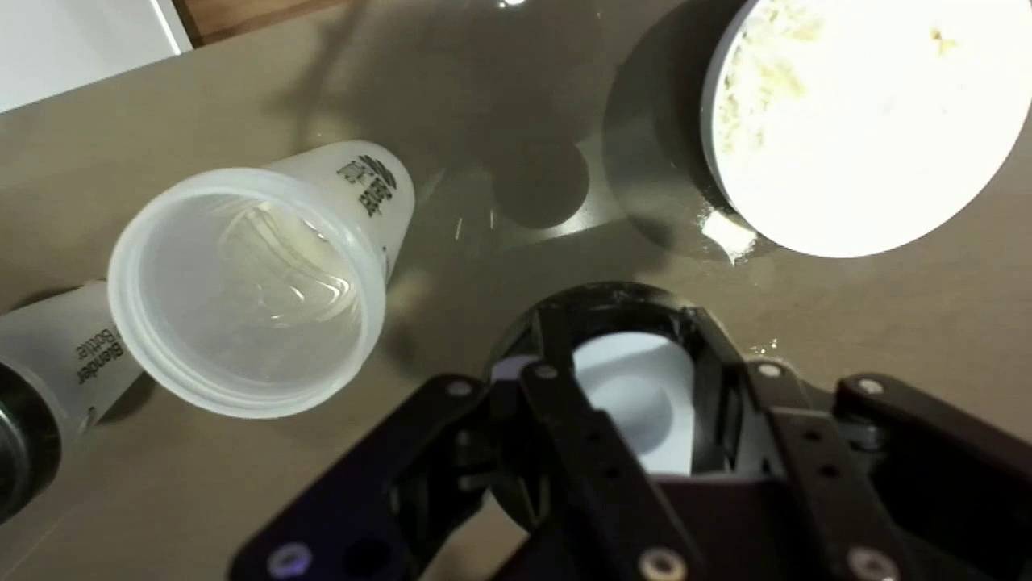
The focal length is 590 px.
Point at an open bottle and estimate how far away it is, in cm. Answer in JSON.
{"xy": [201, 301], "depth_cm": 22.0}
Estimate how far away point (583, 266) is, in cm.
40.6
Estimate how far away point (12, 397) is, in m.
0.28
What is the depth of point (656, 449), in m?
0.16
